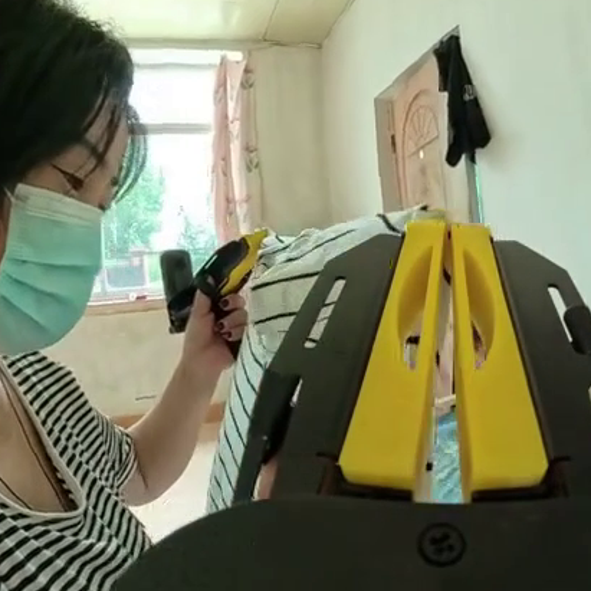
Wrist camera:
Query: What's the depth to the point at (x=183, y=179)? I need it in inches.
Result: 169.1 in
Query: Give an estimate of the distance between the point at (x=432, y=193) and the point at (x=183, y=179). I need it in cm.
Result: 281.9 cm
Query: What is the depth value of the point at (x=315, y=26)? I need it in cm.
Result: 385.0 cm
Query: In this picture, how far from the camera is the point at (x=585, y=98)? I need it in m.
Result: 1.160 m
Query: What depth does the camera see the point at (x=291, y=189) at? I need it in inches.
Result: 174.6 in
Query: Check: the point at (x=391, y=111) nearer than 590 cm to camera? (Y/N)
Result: Y
